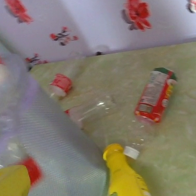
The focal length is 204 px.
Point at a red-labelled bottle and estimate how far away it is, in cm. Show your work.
Position in the image: (155, 97)
Edge pixels: (129, 156), (168, 69)
Span in pixels = √((168 − 129)² + (156 − 69)²) = 95 px
Real span ≈ 20.7 cm
Depth = focal length × real span / span in pixels = 204 × 20.7 / 95 = 44.5 cm
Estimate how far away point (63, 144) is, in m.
0.29
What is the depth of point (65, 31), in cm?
71.5
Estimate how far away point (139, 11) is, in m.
0.58
